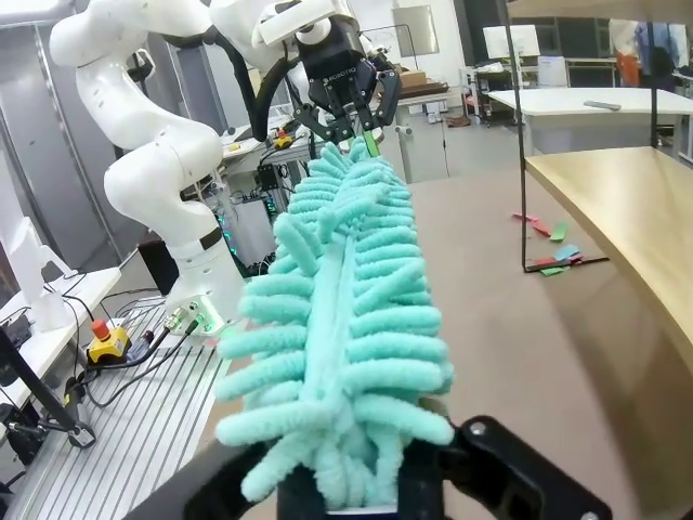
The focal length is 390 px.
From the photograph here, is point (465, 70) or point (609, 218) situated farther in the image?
point (465, 70)

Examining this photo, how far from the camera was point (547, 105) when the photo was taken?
1344 mm

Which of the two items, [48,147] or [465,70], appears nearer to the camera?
[48,147]

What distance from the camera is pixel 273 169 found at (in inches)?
83.63

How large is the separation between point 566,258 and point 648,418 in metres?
0.278

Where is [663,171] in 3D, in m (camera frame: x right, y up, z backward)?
(0.344, 0.108, -0.316)

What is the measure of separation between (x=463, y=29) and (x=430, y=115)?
1.405 meters

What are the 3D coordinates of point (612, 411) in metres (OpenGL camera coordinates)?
(0.246, -0.131, -0.288)

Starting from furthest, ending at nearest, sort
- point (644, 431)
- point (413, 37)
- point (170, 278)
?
point (413, 37) > point (170, 278) > point (644, 431)

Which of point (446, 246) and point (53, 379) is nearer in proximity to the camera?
point (446, 246)

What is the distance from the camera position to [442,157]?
3386 mm

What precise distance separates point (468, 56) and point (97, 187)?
4.966m

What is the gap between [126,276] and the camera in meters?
2.986

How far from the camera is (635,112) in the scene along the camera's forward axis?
115.7 cm

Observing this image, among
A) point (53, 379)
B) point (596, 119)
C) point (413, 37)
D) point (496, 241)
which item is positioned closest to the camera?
point (496, 241)

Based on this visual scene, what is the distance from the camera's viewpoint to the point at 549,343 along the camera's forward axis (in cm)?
38.2

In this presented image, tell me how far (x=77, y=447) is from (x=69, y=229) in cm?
287.9

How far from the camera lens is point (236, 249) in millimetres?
2459

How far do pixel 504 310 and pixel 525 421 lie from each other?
163mm

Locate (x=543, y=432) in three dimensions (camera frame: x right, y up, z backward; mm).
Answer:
(174, -144, -297)

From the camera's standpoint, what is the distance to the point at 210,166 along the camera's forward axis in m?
0.709

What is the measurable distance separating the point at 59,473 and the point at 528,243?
908mm

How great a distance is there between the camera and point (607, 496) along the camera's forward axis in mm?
223
